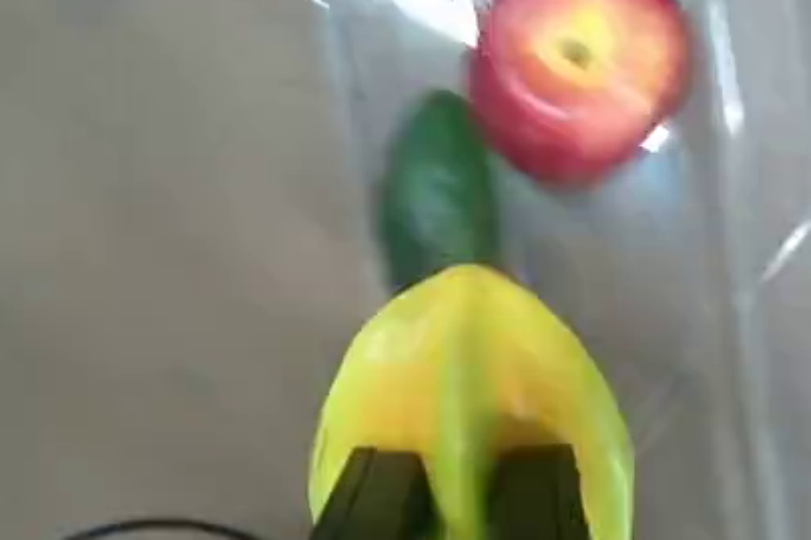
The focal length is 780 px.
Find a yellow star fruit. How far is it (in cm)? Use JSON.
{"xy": [468, 396], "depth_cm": 14.9}
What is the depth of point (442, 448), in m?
0.15
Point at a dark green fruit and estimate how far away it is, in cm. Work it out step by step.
Pixel: (440, 183)
Edges: (376, 201), (492, 172)
Size in the image = √((492 − 376)² + (201 − 172)²) = 120 px
Physical size ≈ 5.2 cm
Depth = focal length × physical size / size in the image = 780 × 5.2 / 120 = 33.8 cm
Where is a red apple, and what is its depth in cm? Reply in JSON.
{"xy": [581, 59], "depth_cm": 24.2}
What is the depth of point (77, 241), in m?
0.43
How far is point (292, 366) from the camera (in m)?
0.43
